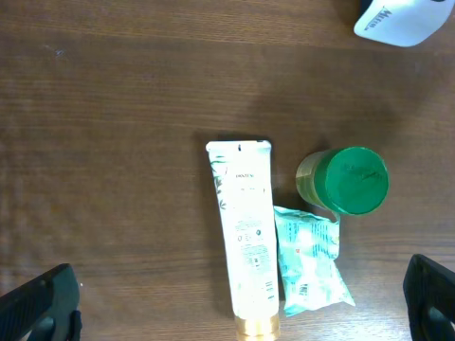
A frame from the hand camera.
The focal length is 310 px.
The fingertips would come level with the green-lidded jar after a forward move of 187 mm.
With the gripper as reference, the green-lidded jar sits to the right.
Measured from the fingertips, the white tube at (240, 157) is 250 mm away.
